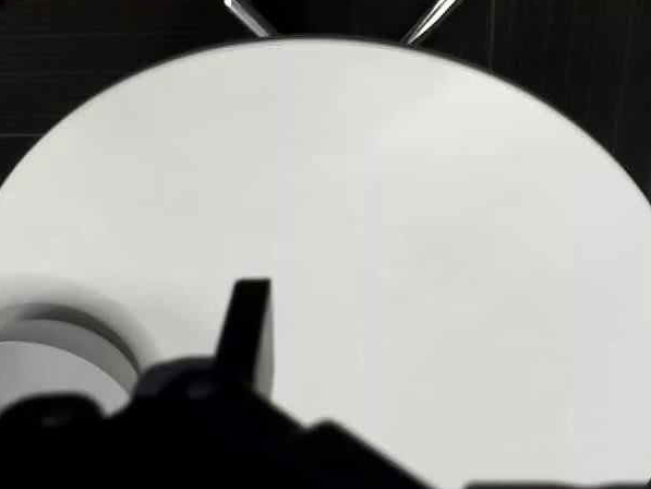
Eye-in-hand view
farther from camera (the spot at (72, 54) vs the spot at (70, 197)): the spot at (72, 54)
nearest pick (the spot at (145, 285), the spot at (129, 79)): the spot at (129, 79)
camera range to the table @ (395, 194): 58.7cm
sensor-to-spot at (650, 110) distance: 135.1cm
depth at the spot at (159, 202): 59.6cm
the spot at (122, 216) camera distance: 60.4cm
